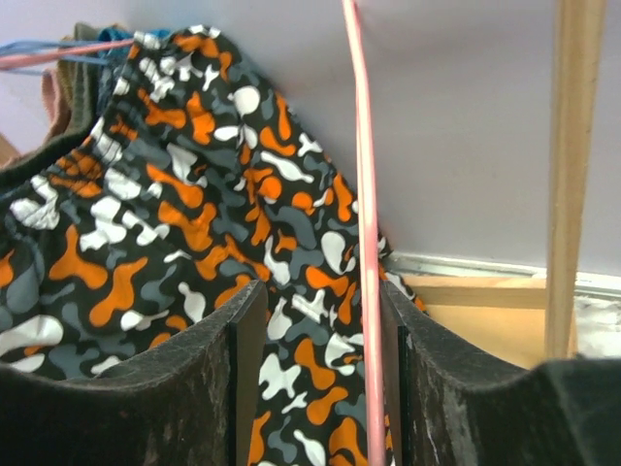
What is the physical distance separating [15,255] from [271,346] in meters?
0.236

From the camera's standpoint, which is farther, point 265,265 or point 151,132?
point 265,265

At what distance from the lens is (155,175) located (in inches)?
14.41

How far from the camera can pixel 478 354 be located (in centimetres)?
8.0

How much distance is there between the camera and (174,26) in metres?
0.489

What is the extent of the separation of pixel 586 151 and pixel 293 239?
1.047 feet

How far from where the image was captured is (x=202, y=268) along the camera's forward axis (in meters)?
0.369

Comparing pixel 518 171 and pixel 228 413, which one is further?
pixel 518 171

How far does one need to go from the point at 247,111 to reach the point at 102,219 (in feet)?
0.675

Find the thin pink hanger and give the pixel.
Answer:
[359,146]

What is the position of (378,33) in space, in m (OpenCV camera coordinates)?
(0.066, -0.190, 0.397)

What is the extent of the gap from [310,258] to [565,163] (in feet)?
0.982

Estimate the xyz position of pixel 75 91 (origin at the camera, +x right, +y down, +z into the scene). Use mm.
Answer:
(-243, -146, 449)

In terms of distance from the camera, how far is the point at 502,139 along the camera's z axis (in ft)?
1.413

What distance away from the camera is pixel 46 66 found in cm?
48.2

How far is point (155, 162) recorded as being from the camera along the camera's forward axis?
14.90 inches

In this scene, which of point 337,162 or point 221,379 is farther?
point 337,162

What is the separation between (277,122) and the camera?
0.480m
